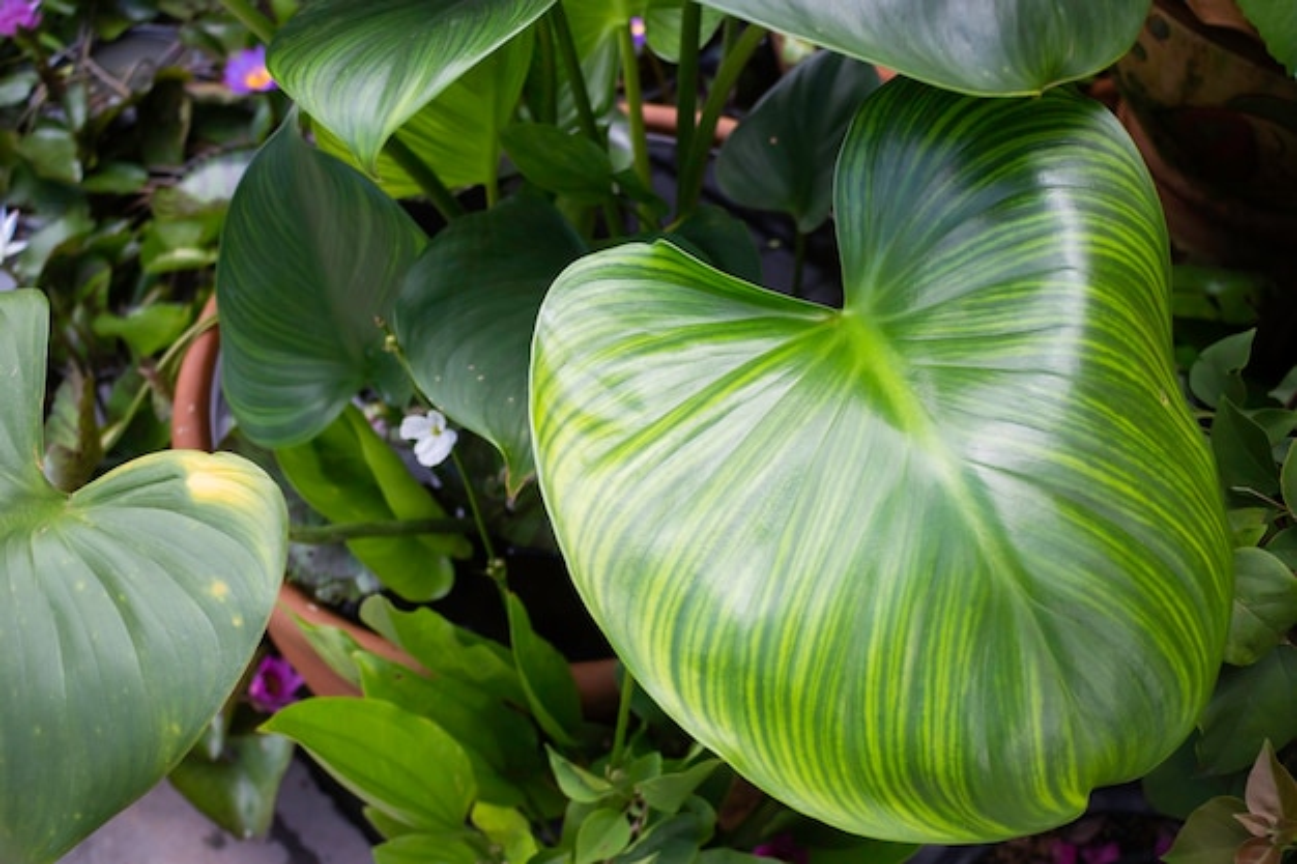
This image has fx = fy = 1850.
pixel <42, 699> to the large variegated green leaf seen at <904, 483> straight line ... 311 mm.
d(pixel <1202, 579>, the small green leaf seen at <386, 757>) ... 374 mm.
distant one of the large variegated green leaf seen at <904, 483>, the small green leaf seen at <386, 757> ... The small green leaf.
measured distance pixel <485, 247> to pixel <112, 705> ... 307 mm.
